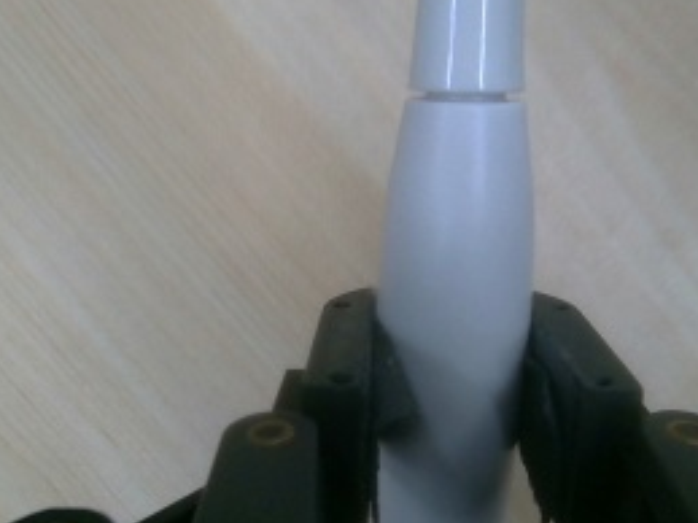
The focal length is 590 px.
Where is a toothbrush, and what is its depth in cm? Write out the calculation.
Position in the image: (456, 281)
Endpoints: (378, 295), (529, 297)
Span in pixels = sqrt((529 - 378)^2 + (297 - 295)^2) = 151 px
True span: about 2.2 cm
Distance = focal length * true span / span in pixels = 590 * 2.2 / 151 = 8.6 cm
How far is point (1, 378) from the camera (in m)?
0.155
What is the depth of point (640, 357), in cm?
14.7
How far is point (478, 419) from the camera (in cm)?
8.9
